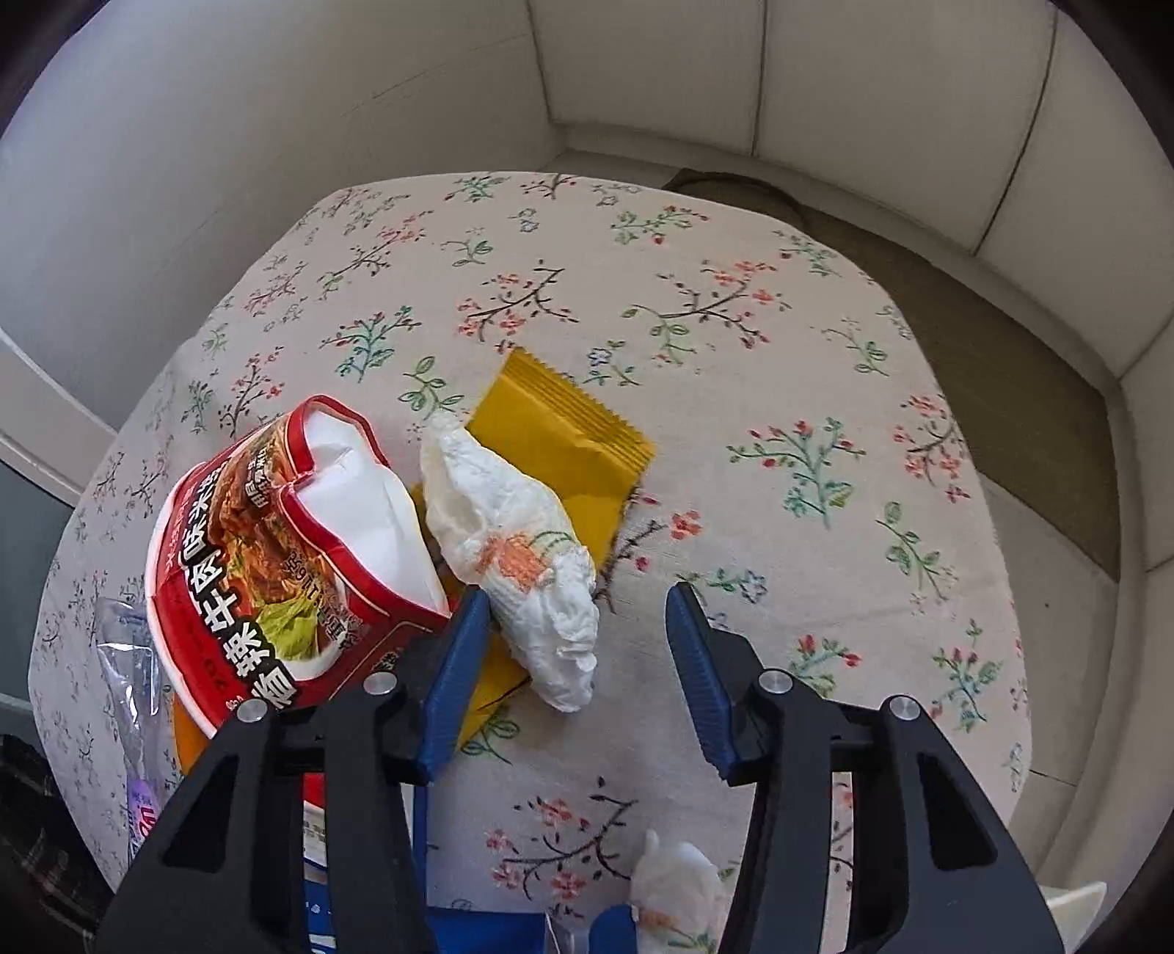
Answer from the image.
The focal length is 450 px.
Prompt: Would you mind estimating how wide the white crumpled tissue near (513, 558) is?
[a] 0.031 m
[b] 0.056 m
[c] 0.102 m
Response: a

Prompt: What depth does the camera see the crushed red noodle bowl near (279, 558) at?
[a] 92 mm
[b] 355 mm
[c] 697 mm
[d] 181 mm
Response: a

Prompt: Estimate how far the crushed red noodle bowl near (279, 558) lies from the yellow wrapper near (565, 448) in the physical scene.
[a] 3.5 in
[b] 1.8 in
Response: a

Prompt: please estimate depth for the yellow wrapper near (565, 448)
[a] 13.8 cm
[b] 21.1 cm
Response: a

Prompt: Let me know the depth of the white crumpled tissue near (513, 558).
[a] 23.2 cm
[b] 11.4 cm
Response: b

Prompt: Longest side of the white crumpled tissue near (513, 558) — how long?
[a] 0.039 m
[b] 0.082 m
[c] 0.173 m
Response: b

